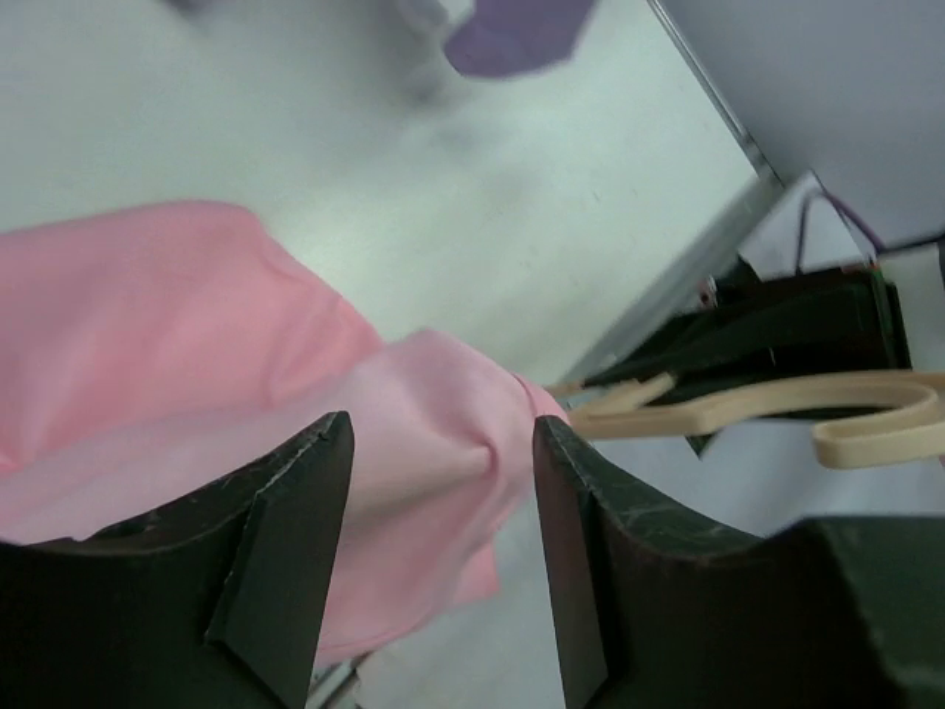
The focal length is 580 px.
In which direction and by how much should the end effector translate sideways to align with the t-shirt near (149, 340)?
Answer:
From here, 211 mm left.
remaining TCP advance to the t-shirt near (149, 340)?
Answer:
Estimated 179 mm.
